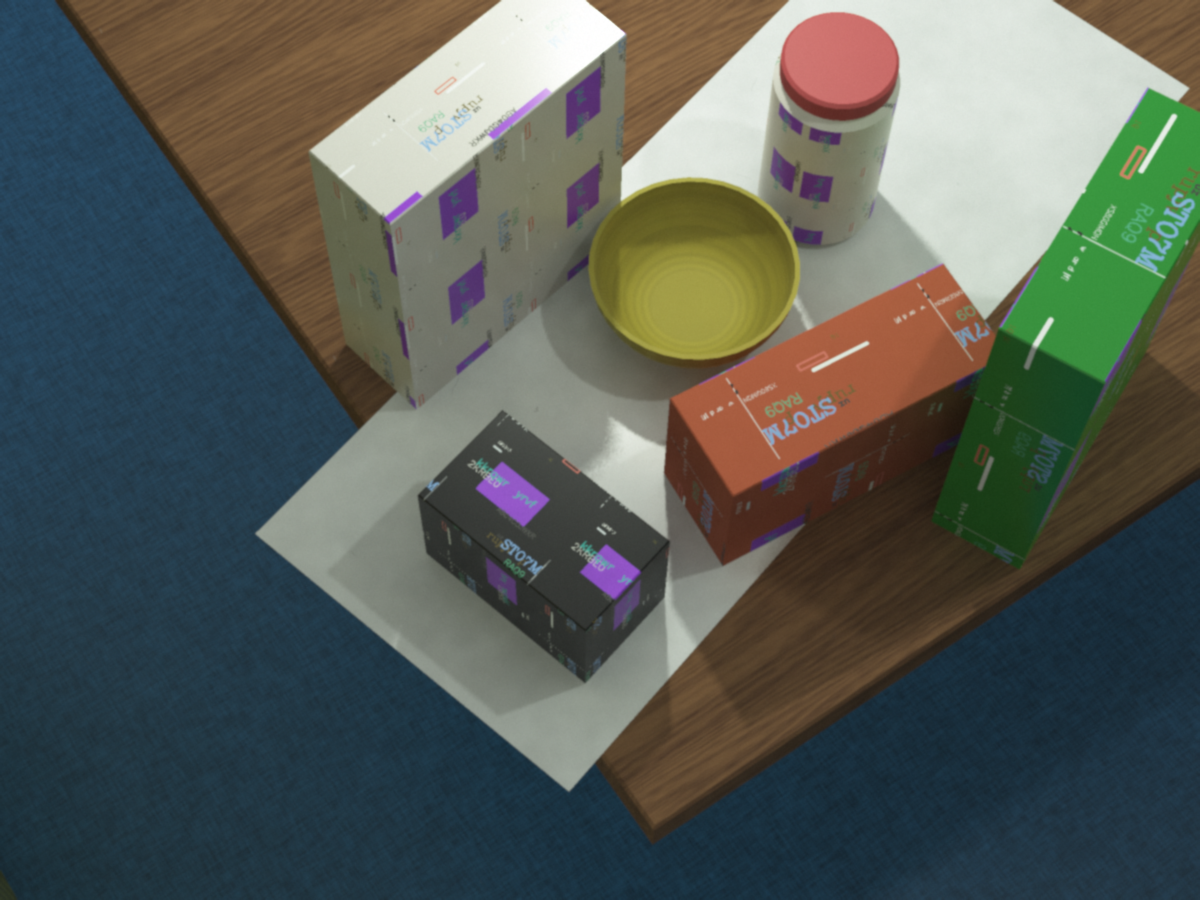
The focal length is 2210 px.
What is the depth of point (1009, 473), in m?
1.150
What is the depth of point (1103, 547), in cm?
224.1
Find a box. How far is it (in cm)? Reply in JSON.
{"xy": [1077, 333], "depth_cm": 104.3}
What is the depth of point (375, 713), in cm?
215.5
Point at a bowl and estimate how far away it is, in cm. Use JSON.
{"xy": [694, 272], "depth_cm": 131.0}
